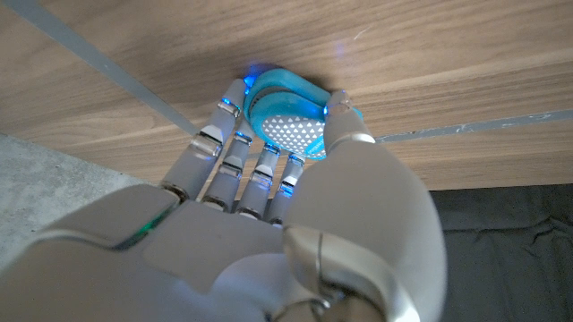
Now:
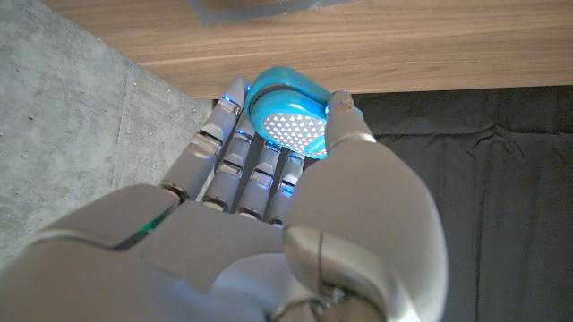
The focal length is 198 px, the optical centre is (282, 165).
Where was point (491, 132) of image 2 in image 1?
[547, 227]
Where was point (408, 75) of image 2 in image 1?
[442, 180]
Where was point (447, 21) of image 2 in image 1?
[489, 149]
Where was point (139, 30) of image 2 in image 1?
[165, 164]
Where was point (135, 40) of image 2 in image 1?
[160, 170]
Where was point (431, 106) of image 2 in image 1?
[466, 198]
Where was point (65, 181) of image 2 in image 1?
out of view
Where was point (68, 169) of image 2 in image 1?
out of view
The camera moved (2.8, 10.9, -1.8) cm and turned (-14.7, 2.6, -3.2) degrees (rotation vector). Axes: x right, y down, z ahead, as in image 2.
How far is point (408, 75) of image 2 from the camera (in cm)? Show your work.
Match in image 1: (442, 180)
Lens distortion: small, but non-square pixels can throw off triangulation
Depth: about 38.5 cm
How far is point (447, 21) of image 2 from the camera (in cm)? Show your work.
Match in image 1: (489, 149)
Lens distortion: small, but non-square pixels can throw off triangulation
Depth: about 26.2 cm
